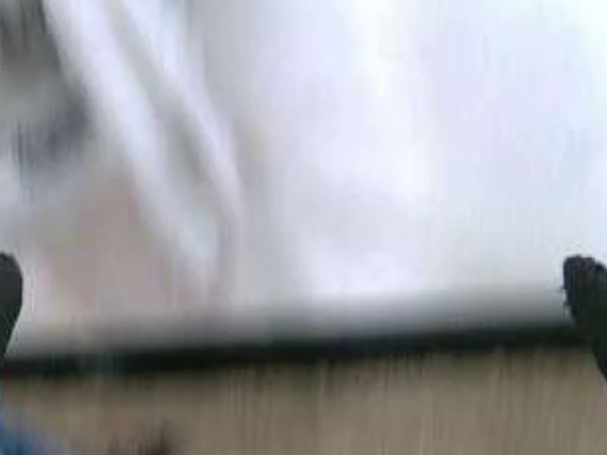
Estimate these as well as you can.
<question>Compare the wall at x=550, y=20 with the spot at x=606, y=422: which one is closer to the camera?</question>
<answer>the wall at x=550, y=20</answer>
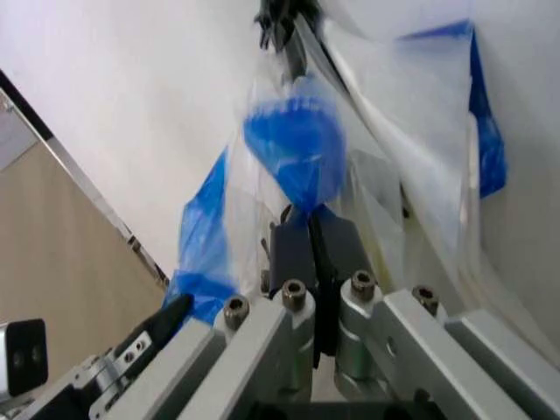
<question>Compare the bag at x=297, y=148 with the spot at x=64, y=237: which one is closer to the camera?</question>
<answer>the bag at x=297, y=148</answer>
